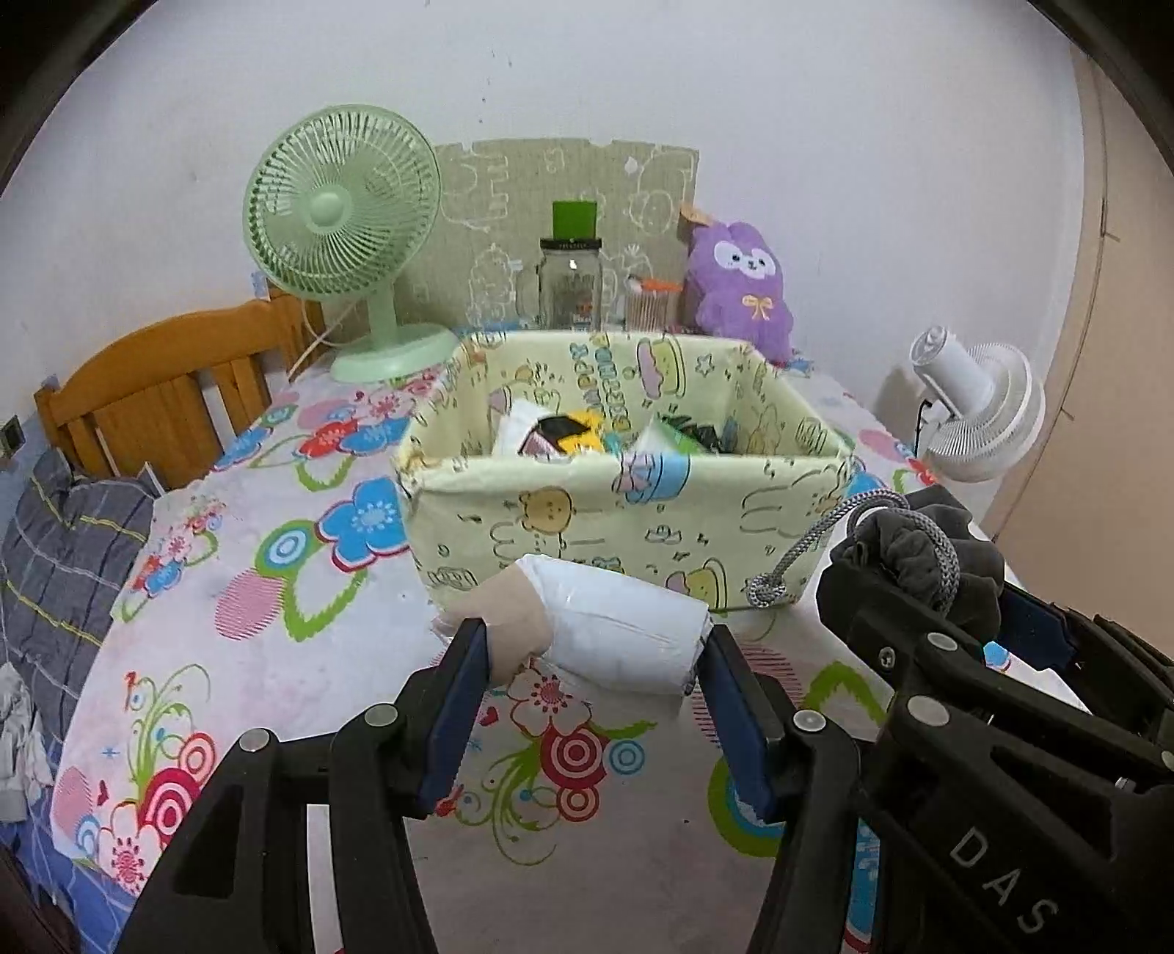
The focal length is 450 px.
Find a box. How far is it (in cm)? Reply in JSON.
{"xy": [690, 525], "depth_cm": 18.2}
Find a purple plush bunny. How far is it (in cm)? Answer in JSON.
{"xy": [735, 279], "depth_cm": 49.9}
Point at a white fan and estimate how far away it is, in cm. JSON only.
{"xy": [968, 376], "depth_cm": 52.7}
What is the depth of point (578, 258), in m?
0.45
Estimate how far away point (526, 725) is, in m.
0.18
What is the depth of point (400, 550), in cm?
26.0
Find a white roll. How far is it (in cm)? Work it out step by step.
Position in the image: (625, 634)
Edges: (587, 679), (620, 574)
Size in pixels = √((620 − 587)² + (679 − 574)²) = 110 px
Real size ≈ 3.0 cm
Depth = focal length × real size ÷ size in pixels = 450 × 3.0 ÷ 110 = 12.3 cm
